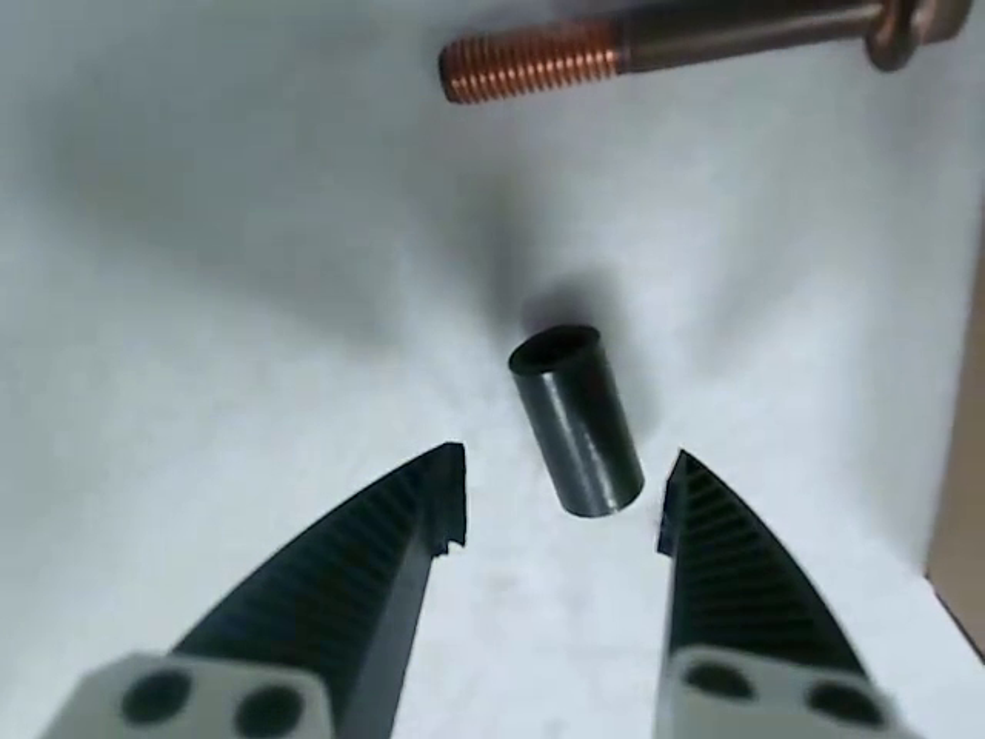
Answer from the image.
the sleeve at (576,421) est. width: 1.7 centimeters
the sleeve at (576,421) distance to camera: 12.6 centimeters
